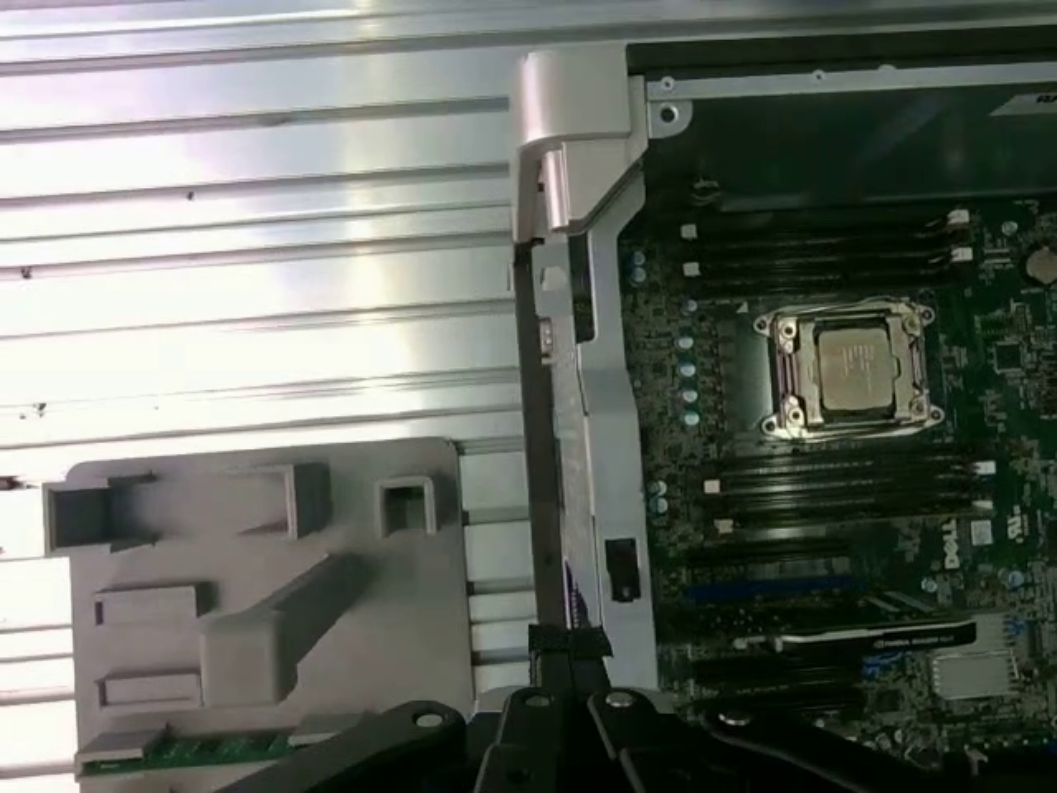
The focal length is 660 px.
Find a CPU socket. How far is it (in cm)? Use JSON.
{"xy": [849, 359], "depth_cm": 35.2}
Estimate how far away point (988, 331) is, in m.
0.362
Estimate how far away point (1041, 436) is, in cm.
36.0
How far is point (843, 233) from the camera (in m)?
0.360
